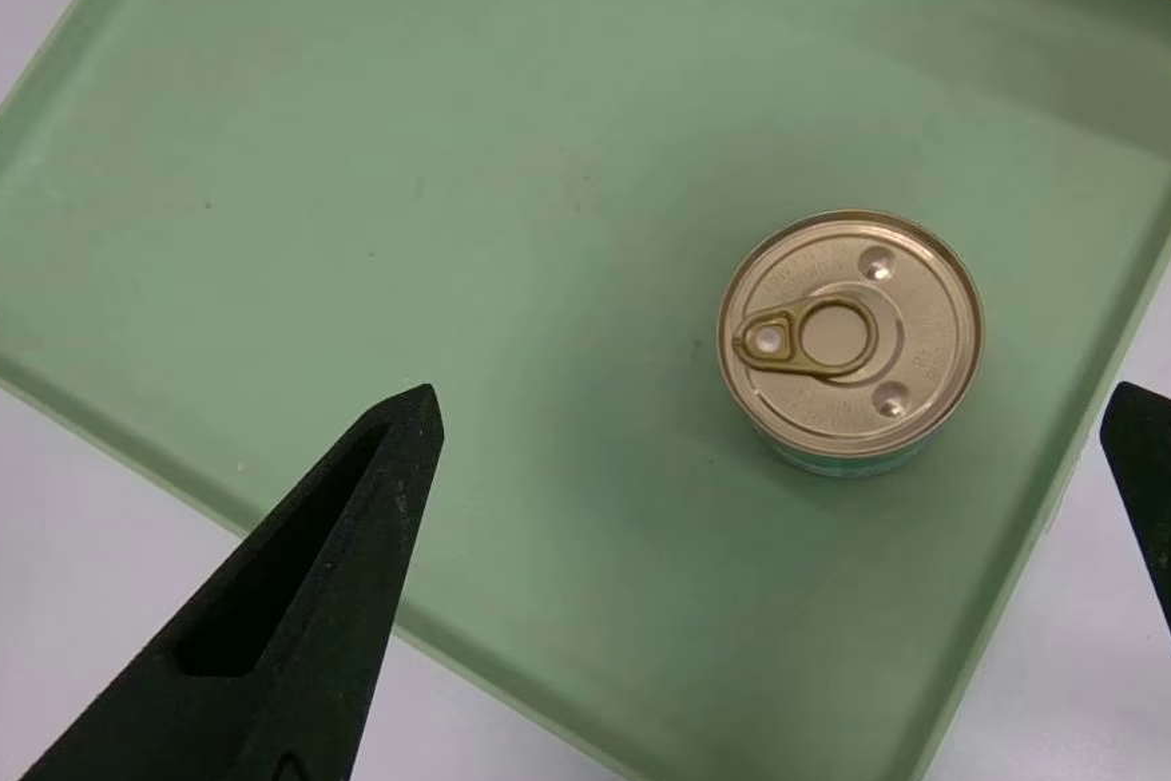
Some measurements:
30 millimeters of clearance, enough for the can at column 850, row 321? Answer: no
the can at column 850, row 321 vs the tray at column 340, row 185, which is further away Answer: the tray
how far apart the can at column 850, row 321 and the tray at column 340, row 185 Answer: 186 millimeters
